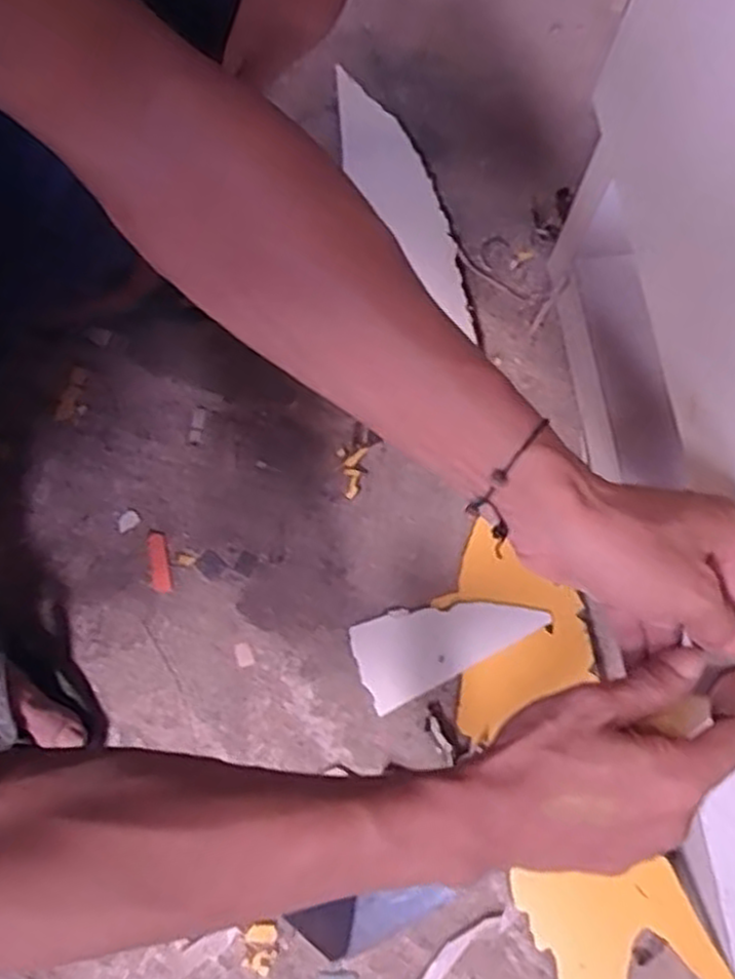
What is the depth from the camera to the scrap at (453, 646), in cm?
64.5
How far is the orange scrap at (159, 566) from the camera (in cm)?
65.6
